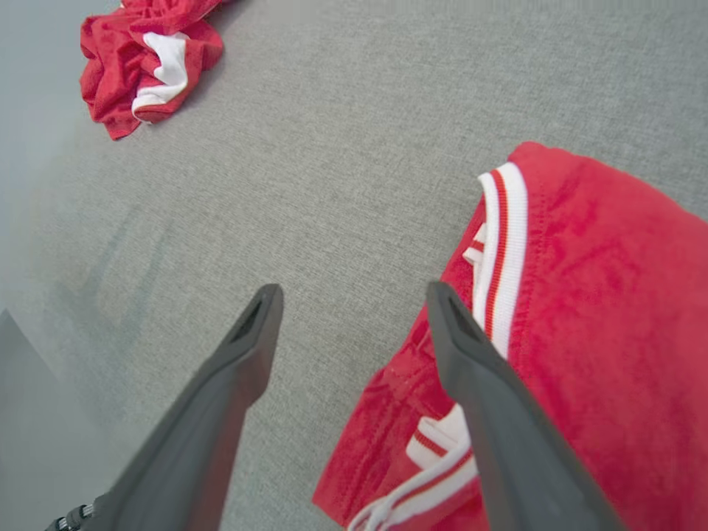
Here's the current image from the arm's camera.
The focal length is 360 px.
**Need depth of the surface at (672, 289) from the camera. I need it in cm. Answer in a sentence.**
It's 11.2 centimeters away.

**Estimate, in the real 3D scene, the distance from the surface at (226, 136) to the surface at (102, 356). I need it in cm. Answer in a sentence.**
The distance is about 18.6 centimeters.

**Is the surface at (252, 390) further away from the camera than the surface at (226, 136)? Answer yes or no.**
No

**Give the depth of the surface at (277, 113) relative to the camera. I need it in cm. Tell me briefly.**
Around 25.9 centimeters.

